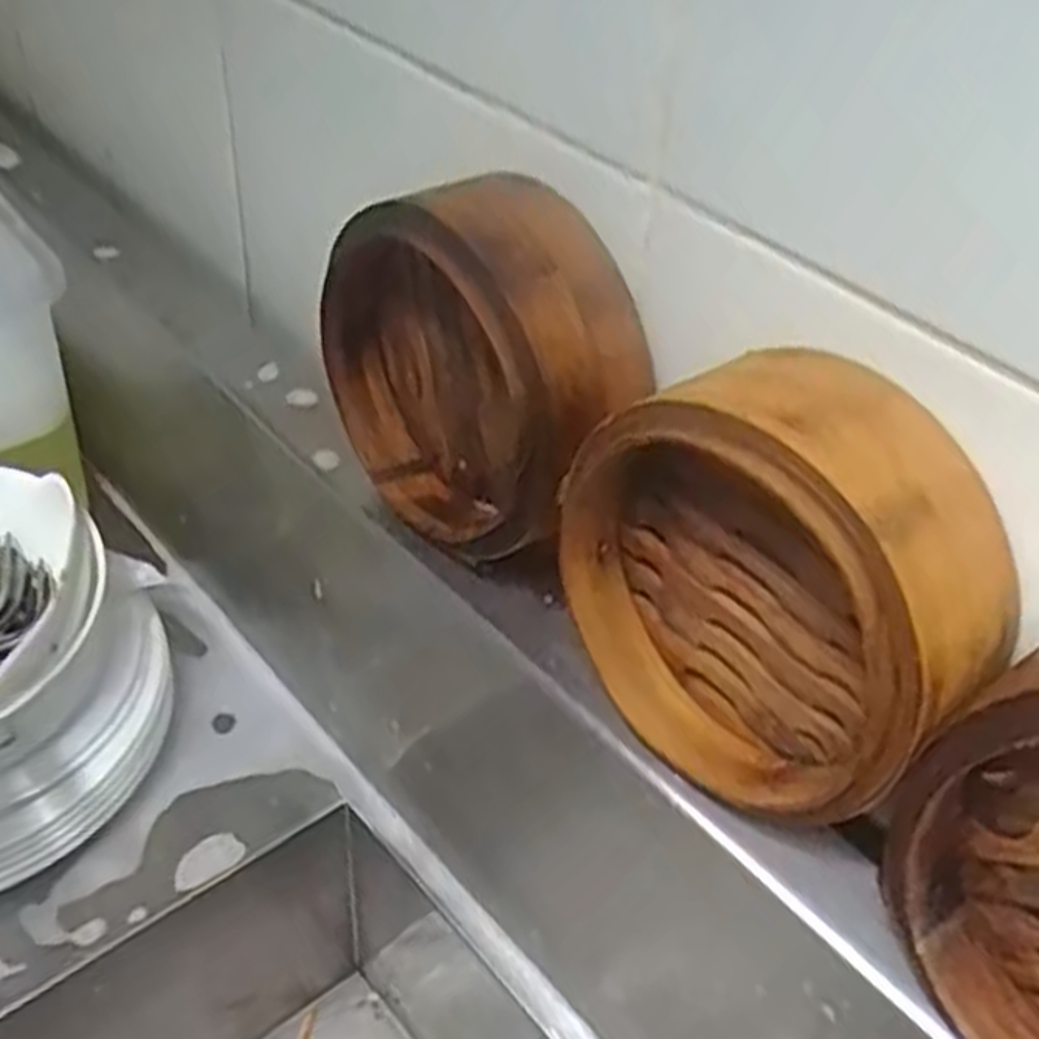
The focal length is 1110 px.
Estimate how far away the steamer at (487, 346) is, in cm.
43.9
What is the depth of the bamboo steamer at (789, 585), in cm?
36.6
